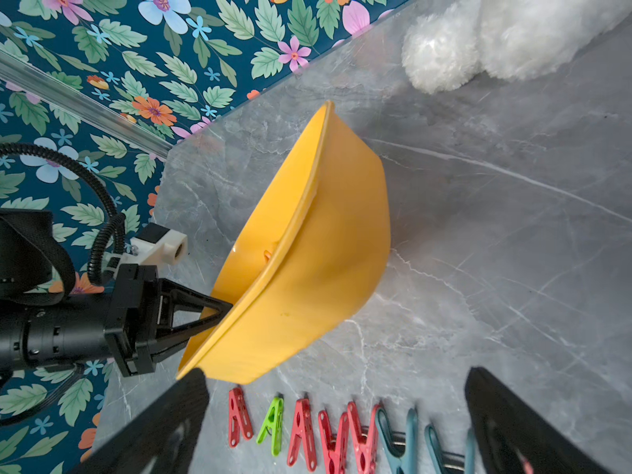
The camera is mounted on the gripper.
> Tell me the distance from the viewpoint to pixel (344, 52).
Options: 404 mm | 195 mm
404 mm
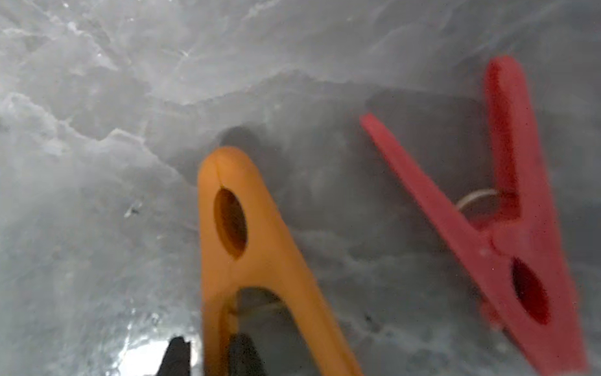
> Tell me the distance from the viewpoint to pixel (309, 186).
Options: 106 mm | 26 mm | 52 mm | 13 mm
106 mm
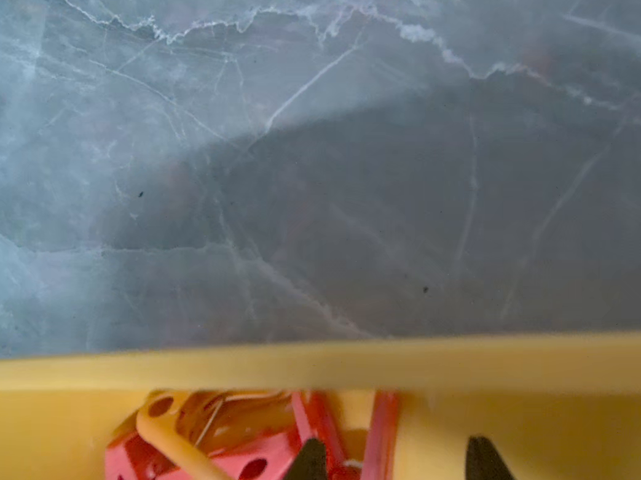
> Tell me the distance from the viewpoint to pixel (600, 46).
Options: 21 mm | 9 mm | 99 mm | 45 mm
99 mm
